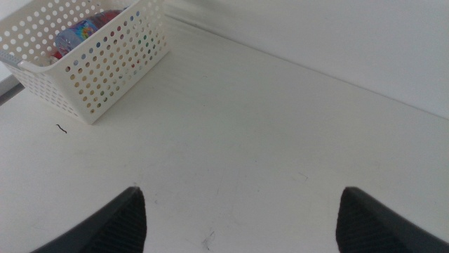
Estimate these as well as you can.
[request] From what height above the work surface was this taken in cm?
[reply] 40.8 cm
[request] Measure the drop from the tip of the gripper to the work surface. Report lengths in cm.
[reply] 29.6 cm
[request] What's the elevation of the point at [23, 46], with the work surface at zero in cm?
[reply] 8.4 cm
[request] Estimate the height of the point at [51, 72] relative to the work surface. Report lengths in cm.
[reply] 13.4 cm
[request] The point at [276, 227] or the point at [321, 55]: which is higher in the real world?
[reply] the point at [321, 55]
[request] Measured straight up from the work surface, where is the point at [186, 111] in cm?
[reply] 0.0 cm
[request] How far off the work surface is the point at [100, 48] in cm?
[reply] 11.7 cm
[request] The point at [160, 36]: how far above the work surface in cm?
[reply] 5.1 cm
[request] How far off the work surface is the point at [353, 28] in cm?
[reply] 10.8 cm
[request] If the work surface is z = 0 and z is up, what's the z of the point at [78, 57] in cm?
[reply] 13.1 cm
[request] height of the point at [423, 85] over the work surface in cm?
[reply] 4.9 cm
